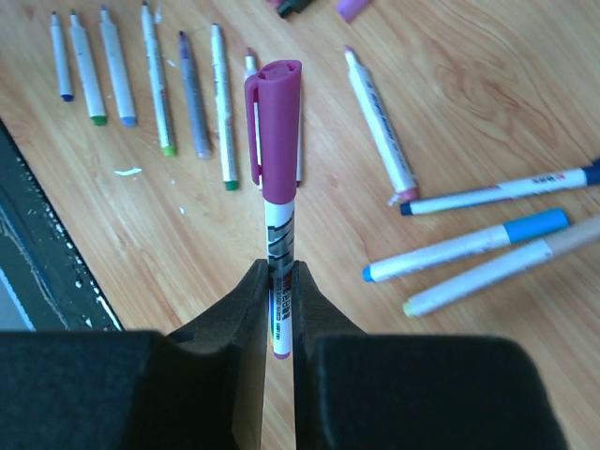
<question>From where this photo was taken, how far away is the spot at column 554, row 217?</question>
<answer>20.4 centimetres</answer>
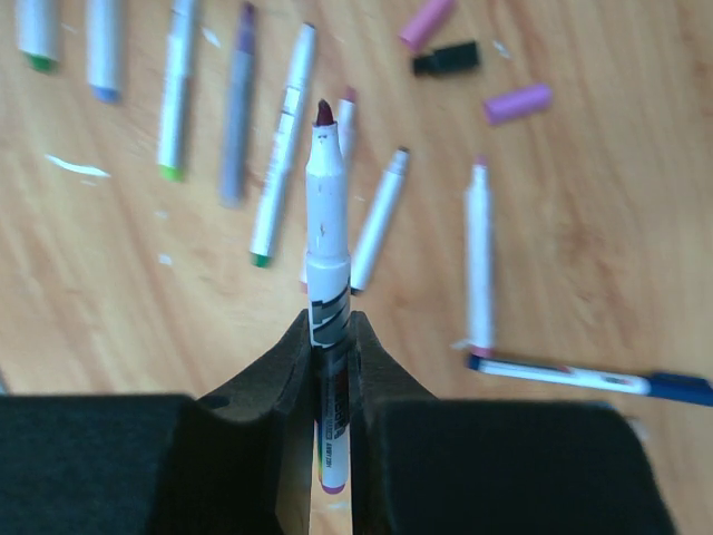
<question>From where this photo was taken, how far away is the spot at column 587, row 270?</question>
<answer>24.1 centimetres</answer>
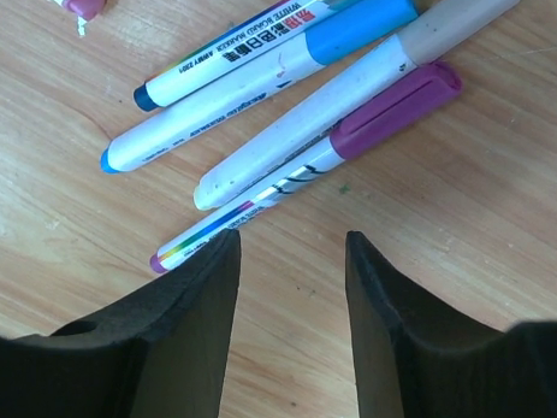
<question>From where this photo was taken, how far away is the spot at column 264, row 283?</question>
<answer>20.4 centimetres</answer>
